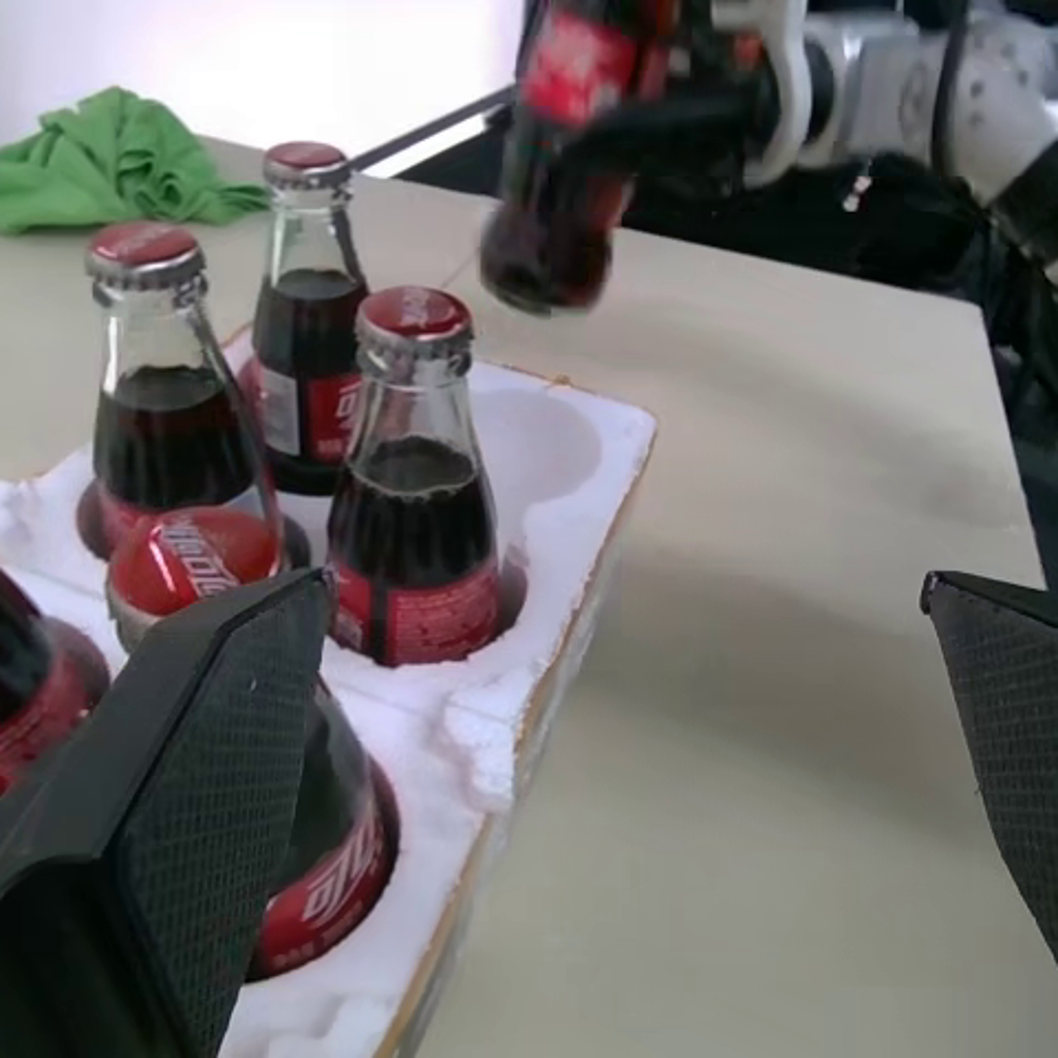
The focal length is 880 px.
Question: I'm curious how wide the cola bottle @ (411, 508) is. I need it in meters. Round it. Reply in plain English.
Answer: Looks like 0.04 metres.

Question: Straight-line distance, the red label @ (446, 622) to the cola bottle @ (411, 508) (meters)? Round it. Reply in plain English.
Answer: 0.04 metres or so.

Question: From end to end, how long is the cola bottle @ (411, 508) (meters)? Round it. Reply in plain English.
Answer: I make the cola bottle @ (411, 508) about 0.10 metres.

